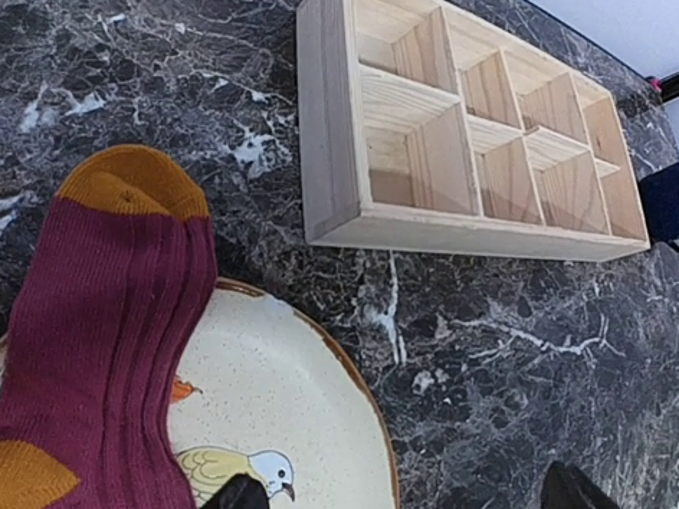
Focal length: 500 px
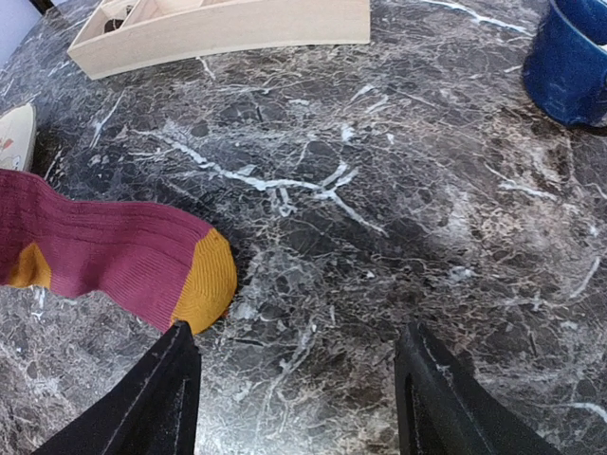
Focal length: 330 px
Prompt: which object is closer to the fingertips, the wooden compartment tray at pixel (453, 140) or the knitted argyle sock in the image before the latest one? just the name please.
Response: The knitted argyle sock.

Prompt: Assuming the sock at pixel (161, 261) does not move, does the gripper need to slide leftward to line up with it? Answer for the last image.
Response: Yes.

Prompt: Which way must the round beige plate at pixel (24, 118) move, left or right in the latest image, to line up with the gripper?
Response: Right.

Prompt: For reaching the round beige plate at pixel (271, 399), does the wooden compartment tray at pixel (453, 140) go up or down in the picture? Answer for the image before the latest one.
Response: Down.

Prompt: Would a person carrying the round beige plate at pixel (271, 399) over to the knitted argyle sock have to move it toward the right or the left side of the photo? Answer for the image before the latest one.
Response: Left.

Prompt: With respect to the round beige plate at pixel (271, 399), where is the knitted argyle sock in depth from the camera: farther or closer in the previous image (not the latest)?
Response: Closer.

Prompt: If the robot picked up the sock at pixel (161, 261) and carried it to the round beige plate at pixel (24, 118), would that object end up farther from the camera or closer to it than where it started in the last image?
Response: Farther.

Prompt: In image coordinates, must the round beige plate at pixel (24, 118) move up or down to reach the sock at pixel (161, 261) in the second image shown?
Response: Down.

